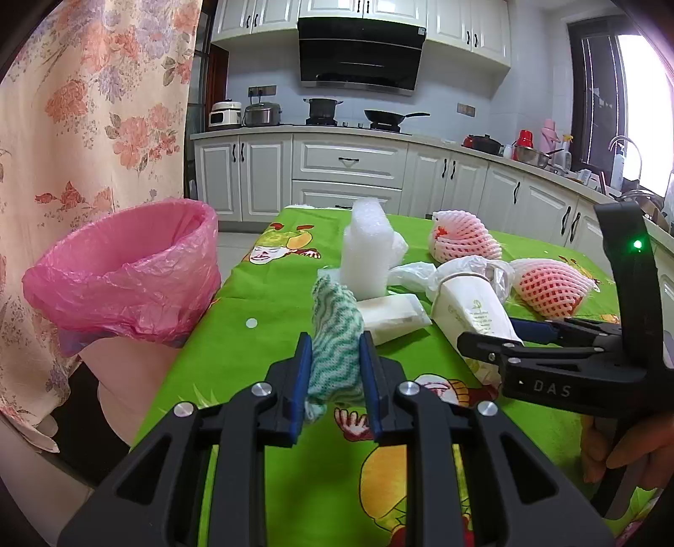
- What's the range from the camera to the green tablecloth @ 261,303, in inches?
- About 9.6 in.
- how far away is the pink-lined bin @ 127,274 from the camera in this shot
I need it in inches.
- Somewhere near 5.3 in.
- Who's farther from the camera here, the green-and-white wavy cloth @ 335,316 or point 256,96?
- Probably point 256,96.
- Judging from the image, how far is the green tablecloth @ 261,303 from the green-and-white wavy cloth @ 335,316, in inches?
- It comes to 5.5 in.
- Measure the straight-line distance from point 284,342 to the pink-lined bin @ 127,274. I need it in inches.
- 5.3 in or so.
